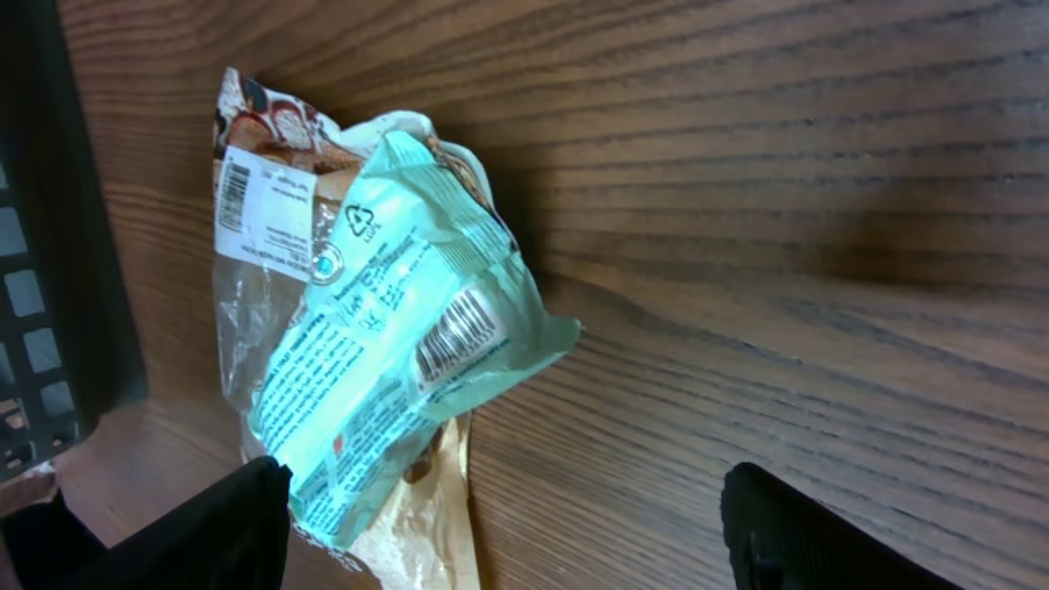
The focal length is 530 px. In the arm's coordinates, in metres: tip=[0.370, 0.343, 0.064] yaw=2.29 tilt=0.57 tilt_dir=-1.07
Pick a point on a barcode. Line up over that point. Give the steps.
Barcode: at (464, 330)
Going straight down, the gripper lands at: (652, 350)
Gap right in the image ≈ -0.038 m
Gap up in the image ≈ 0.010 m
Image right, in the arm's axes = (cos(yaw), sin(yaw)) = (cos(2.29), sin(2.29)) = (-0.659, 0.752)
Image up, in the arm's axes = (-sin(yaw), cos(yaw)) = (-0.752, -0.659)
Move = gap right · image right + gap up · image up = -0.038 · (-0.659, 0.752) + 0.010 · (-0.752, -0.659) = (0.018, -0.035) m
Goal = tip + move = (0.370, 0.343) + (0.018, -0.035) = (0.388, 0.308) m
Length of the move = √(0.018² + (-0.035)²) = 0.039 m
Lined up already (within 0.02 m)? 0.039 ≥ 0.02, so no
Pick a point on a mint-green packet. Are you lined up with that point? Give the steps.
Mint-green packet: at (423, 328)
Going straight down, the gripper lands at: (652, 350)
Gap right in the image ≈ -0.053 m
Gap up in the image ≈ 0.008 m
Image right, in the arm's axes = (cos(yaw), sin(yaw)) = (cos(2.29), sin(2.29)) = (-0.659, 0.752)
Image up, in the arm's axes = (-sin(yaw), cos(yaw)) = (-0.752, -0.659)
Move = gap right · image right + gap up · image up = -0.053 · (-0.659, 0.752) + 0.008 · (-0.752, -0.659) = (0.029, -0.045) m
Goal = tip + move = (0.370, 0.343) + (0.029, -0.045) = (0.399, 0.298) m
Length of the move = √(0.029² + (-0.045)²) = 0.054 m
Lined up (within 0.02 m)? 0.054 ≥ 0.02, so no
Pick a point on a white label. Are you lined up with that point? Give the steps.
White label: at (264, 199)
Going straight down, the gripper lands at: (652, 350)
Gap right in the image ≈ -0.130 m
Gap up in the image ≈ 0.037 m
Image right, in the arm's axes = (cos(yaw), sin(yaw)) = (cos(2.29), sin(2.29)) = (-0.659, 0.752)
Image up, in the arm's axes = (-sin(yaw), cos(yaw)) = (-0.752, -0.659)
Move = gap right · image right + gap up · image up = -0.130 · (-0.659, 0.752) + 0.037 · (-0.752, -0.659) = (0.058, -0.122) m
Goal = tip + move = (0.370, 0.343) + (0.058, -0.122) = (0.428, 0.221) m
Length of the move = √(0.058² + (-0.122)²) = 0.135 m
Lined up (within 0.02 m)? 0.135 ≥ 0.02, so no
